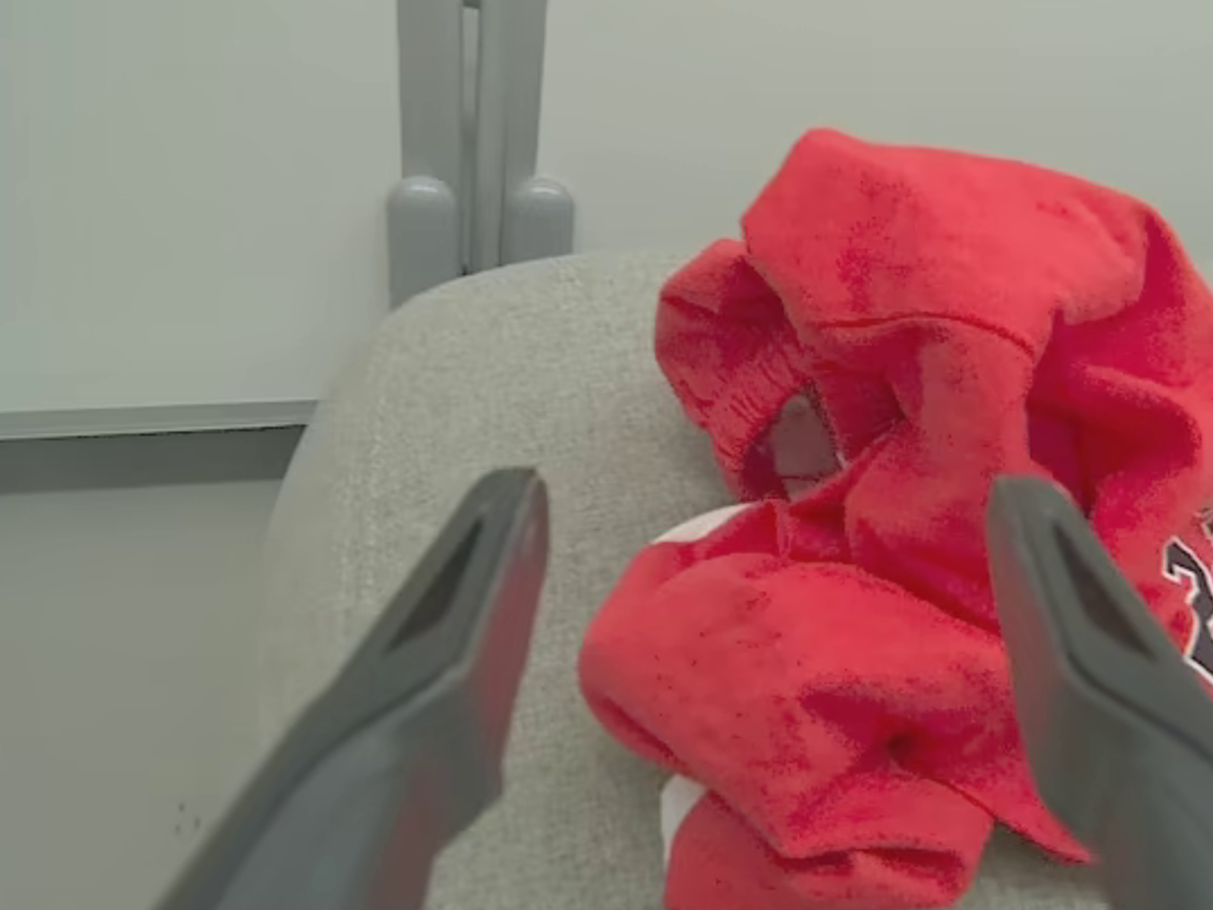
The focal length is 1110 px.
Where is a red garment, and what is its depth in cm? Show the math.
Location: (954, 294)
Edges: (908, 150), (1006, 822)
Size in pixels = √((1006 − 908)² + (822 − 150)²) = 679 px
Real size ≈ 11.3 cm
Distance = focal length × real size ÷ size in pixels = 1110 × 11.3 ÷ 679 = 18.5 cm
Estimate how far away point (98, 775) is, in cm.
56.7
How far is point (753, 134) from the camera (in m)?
0.68
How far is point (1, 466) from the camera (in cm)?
72.5
